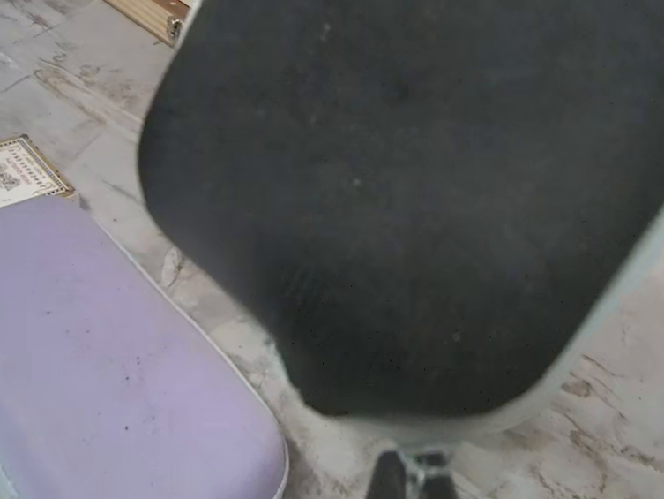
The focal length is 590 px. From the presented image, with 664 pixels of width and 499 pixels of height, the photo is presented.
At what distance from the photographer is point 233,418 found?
9.34 inches

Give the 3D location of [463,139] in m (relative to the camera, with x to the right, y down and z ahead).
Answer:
(0.017, -0.013, 0.073)

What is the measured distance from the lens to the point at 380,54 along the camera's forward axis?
3.03 inches

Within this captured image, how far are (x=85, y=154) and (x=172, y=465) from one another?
0.235 meters

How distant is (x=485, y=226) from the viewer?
0.236 feet

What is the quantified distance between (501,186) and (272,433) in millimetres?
185

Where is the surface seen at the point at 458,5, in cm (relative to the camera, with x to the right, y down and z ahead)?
(1.7, -3.0, 7.3)

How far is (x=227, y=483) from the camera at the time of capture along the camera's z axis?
222 mm

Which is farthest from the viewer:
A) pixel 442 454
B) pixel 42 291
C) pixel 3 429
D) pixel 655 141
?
pixel 42 291

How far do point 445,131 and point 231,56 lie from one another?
0.107 ft

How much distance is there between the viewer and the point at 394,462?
3.75 inches

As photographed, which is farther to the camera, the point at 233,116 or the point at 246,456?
the point at 246,456

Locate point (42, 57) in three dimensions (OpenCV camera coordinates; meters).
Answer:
(-0.213, -0.136, 0.458)

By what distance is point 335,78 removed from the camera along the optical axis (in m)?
0.079

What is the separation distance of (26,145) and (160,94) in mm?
311

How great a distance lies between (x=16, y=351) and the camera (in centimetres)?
24.0

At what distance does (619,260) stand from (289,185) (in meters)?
0.043

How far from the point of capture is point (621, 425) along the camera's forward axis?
12.79 inches

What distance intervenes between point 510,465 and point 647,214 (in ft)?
0.835

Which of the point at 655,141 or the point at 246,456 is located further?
the point at 246,456

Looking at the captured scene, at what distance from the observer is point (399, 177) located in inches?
2.99

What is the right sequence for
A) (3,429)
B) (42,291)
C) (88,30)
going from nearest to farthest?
1. (3,429)
2. (42,291)
3. (88,30)

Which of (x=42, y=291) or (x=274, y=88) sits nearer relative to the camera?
(x=274, y=88)
